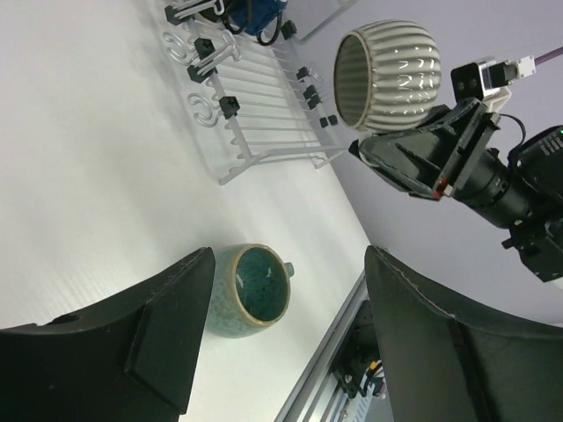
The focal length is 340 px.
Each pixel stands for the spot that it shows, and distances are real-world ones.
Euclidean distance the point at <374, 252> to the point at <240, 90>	53cm.
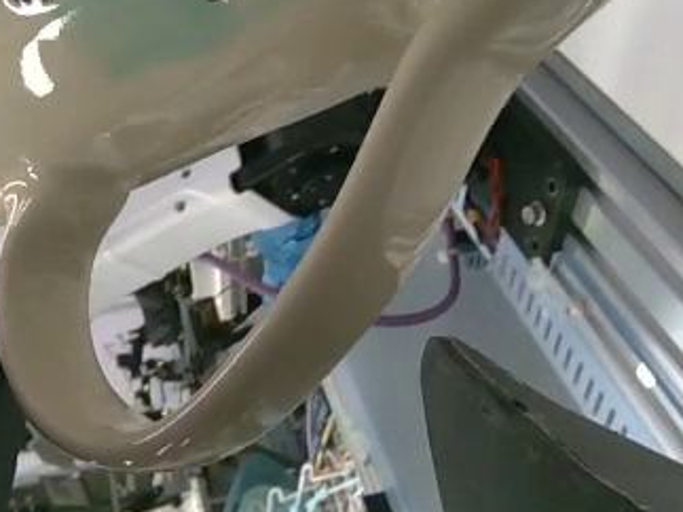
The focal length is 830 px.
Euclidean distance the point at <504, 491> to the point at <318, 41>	6cm.
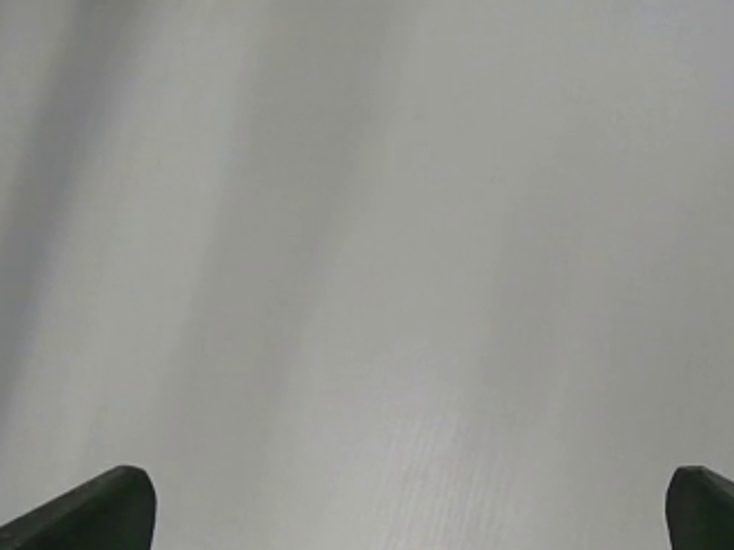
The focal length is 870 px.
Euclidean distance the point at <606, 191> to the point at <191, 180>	26cm.
